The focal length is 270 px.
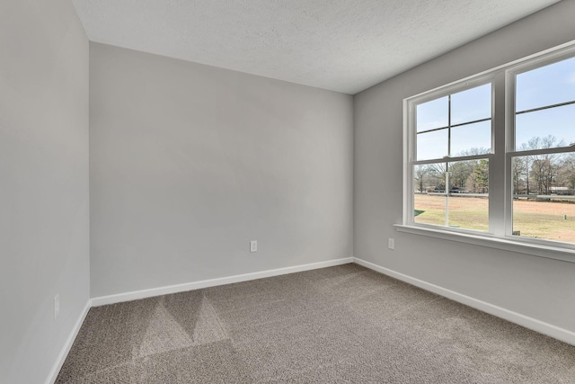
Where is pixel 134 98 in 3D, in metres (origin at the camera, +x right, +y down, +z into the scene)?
(-1.47, -0.90, 2.54)

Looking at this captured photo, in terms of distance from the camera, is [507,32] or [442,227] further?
[442,227]

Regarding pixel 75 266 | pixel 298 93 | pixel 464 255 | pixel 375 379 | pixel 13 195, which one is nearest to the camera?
pixel 13 195

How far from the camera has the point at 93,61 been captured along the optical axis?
2400 mm

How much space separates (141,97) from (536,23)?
11.0 ft

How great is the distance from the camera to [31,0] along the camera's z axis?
1.29 metres

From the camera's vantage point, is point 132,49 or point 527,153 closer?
point 527,153

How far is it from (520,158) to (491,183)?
28 cm

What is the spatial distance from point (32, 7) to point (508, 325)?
366 centimetres

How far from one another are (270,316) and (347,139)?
257cm

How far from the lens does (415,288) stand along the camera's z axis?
2.86 metres

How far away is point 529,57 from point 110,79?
355 centimetres

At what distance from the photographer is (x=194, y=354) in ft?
5.72

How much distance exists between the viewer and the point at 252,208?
3121 millimetres

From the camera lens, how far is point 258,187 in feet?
10.4

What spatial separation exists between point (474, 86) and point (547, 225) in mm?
1350

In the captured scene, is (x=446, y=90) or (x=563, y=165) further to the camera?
(x=446, y=90)

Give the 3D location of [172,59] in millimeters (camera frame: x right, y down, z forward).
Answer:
(-1163, -1341, 2697)

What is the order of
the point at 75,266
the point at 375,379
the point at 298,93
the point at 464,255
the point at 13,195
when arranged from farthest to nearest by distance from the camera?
the point at 298,93 > the point at 464,255 > the point at 75,266 > the point at 375,379 > the point at 13,195

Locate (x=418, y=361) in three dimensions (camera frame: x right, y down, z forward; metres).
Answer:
(0.82, 1.07, 1.67)

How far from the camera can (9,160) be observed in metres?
1.10

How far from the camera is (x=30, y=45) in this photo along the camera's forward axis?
1283mm

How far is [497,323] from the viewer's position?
2.13 meters
